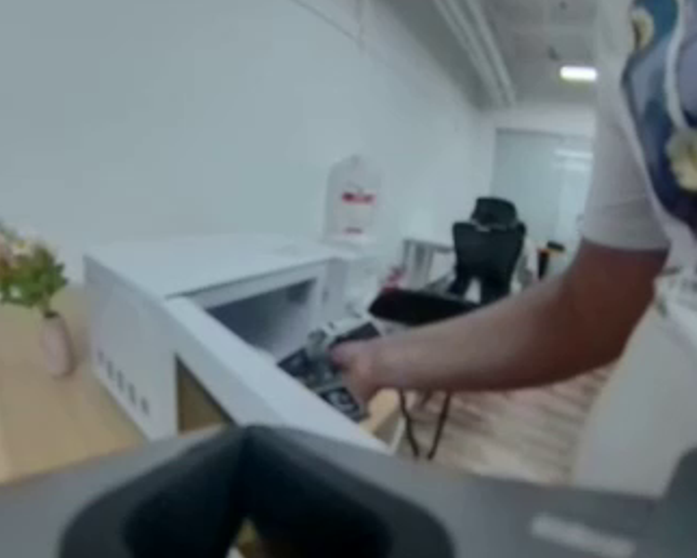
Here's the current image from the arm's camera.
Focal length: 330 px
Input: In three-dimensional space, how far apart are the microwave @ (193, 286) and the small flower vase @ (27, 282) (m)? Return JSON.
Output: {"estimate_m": 0.306}
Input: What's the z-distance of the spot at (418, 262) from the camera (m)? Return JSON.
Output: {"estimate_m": 3.199}
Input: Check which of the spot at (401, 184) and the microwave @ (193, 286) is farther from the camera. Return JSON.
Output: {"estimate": "spot at (401, 184)"}
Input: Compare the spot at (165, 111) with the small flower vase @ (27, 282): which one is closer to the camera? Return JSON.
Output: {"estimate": "small flower vase @ (27, 282)"}
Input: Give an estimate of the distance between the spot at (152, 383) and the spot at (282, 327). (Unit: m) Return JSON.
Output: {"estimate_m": 0.316}
